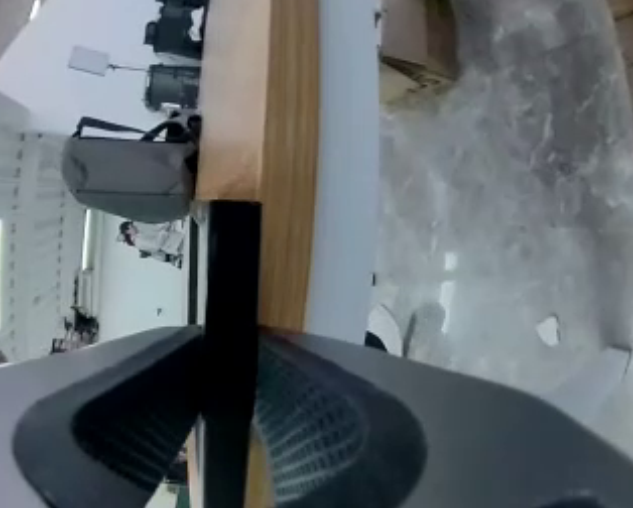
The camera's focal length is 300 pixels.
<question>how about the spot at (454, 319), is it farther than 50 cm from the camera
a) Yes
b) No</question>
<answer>a) Yes</answer>
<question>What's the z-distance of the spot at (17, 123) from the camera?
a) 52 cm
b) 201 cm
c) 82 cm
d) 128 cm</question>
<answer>b) 201 cm</answer>
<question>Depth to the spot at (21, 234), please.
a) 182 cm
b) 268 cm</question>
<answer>b) 268 cm</answer>
